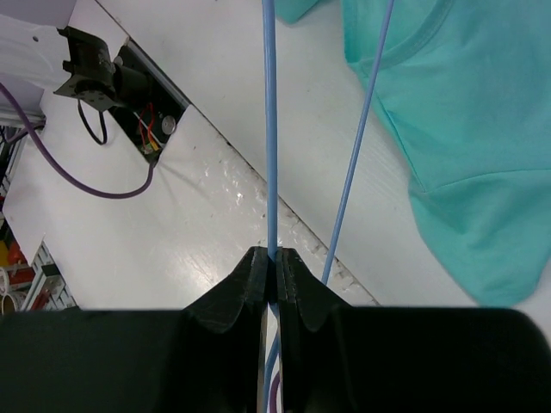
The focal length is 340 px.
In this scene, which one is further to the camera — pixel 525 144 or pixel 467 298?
pixel 467 298

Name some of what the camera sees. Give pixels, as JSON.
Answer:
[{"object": "hanger", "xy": [270, 129]}]

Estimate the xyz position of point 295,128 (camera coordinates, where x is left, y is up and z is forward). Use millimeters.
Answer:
(-29, 95, 420)

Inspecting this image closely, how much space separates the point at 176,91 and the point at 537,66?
452mm

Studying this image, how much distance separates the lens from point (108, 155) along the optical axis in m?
0.627

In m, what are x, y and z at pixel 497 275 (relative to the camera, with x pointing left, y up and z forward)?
(-0.210, -0.066, 0.314)

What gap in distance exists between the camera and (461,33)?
0.284 metres

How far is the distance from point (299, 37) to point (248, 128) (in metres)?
0.129

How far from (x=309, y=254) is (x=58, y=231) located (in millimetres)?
604

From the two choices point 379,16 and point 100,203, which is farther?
point 100,203

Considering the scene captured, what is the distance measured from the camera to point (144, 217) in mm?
576

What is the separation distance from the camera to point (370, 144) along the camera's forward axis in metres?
0.373

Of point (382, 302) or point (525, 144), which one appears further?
point (382, 302)

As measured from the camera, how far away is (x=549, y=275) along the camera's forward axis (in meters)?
0.294

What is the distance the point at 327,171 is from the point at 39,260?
2.426 feet

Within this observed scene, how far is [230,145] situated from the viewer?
18.75 inches

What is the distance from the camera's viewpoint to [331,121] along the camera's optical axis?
0.396 metres

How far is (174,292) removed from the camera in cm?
54.2
